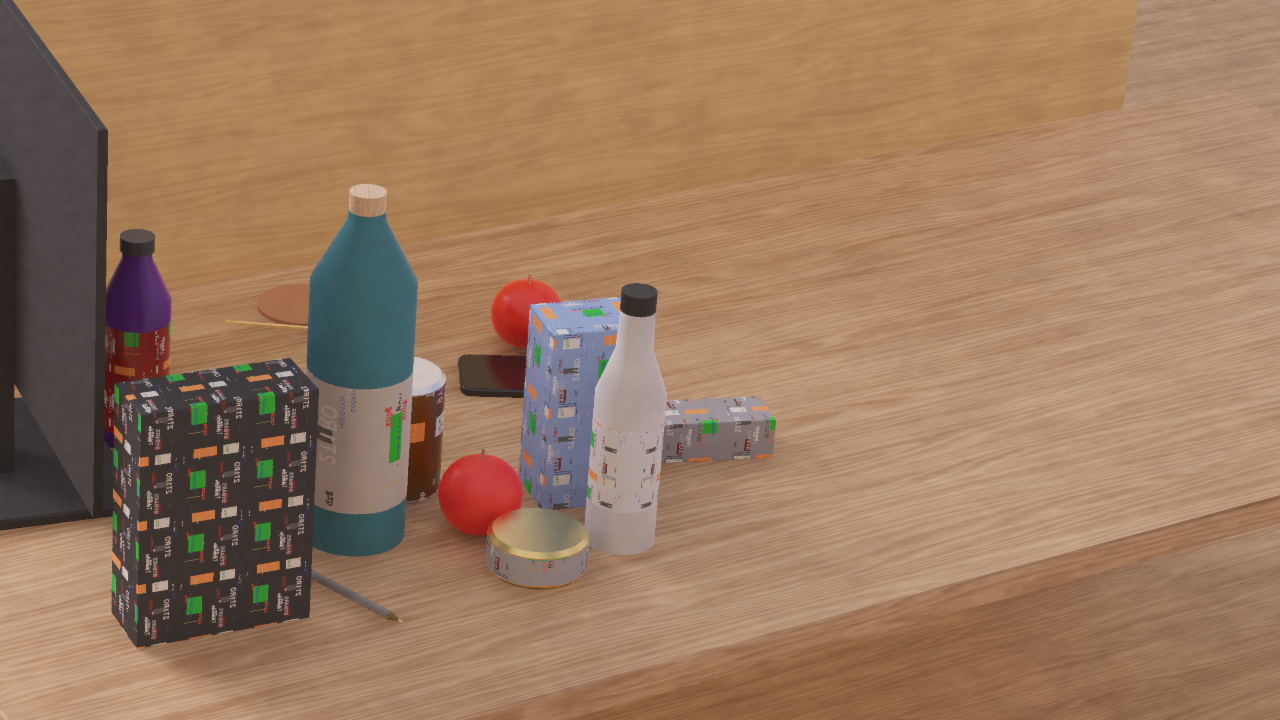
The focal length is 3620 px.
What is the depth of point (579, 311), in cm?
307.9
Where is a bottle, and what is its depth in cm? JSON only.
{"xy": [362, 381], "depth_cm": 293.8}
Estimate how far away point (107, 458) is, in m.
3.11
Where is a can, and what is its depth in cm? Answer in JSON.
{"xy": [537, 548], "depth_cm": 297.1}
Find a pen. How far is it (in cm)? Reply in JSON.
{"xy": [353, 596], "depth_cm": 293.6}
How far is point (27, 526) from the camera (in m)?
3.01
